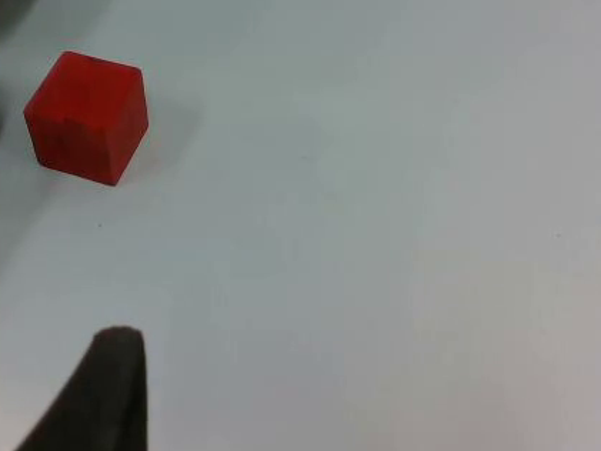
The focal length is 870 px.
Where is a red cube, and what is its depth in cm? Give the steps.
Location: (89, 116)
Opposite edges: (70, 173), (102, 61)
Apparent span = √((102 − 70)² + (173 − 61)²) = 116 px
True span ≈ 6.6 cm
Depth = focal length × true span / apparent span = 870 × 6.6 / 116 = 49.5 cm
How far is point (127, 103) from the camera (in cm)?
47.1
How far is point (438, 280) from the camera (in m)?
0.44
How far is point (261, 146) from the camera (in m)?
0.50
